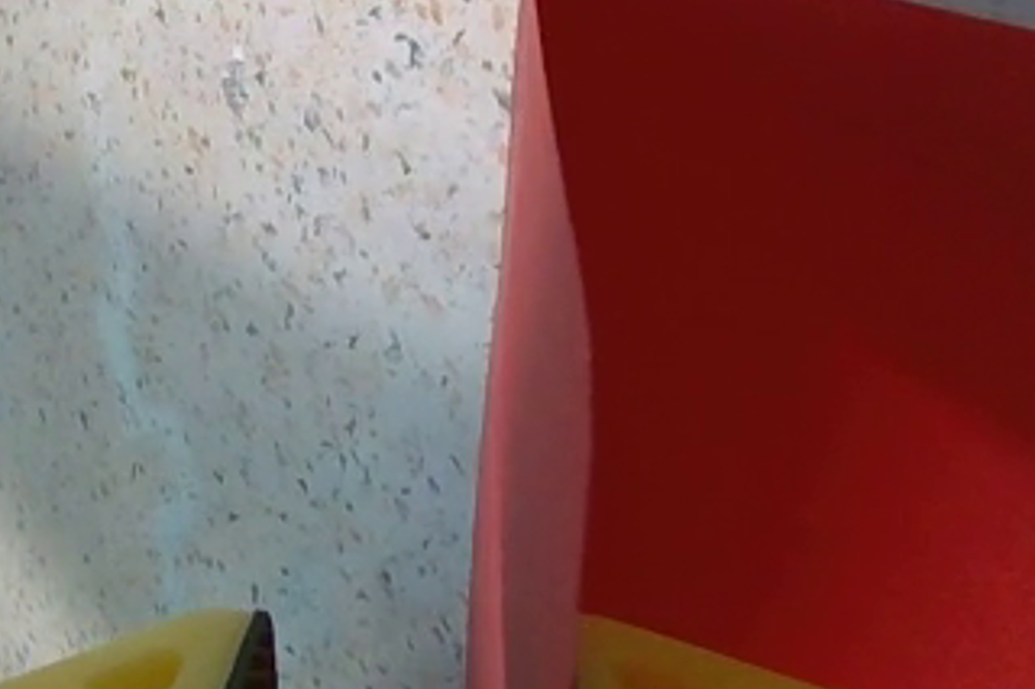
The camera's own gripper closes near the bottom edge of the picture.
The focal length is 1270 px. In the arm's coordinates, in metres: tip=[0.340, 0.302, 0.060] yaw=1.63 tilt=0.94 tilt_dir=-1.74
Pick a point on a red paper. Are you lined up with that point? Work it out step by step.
Red paper: pixel (991, 415)
Where the gripper would land if lowered straight down: (790, 481)
Error right in the picture ~ 0.018 m
Error up in the picture ~ 0.013 m
Picture right, in the arm's axes = (cos(yaw), sin(yaw)) = (cos(1.63), sin(1.63)) = (-0.059, 0.998)
Picture up, in the arm's axes = (-sin(yaw), cos(yaw)) = (-0.998, -0.059)
Move = error right * picture right + error up * picture up = 0.018 * (-0.059, 0.998) + 0.013 * (-0.998, -0.059) = (-0.014, 0.017) m
Target = tip + move = (0.340, 0.302) + (-0.014, 0.017) = (0.326, 0.319) m
Length of the move = sqrt((-0.014)**2 + 0.017**2) = 0.022 m
Lined up (within 0.02 m)? 0.022 >= 0.02, so no
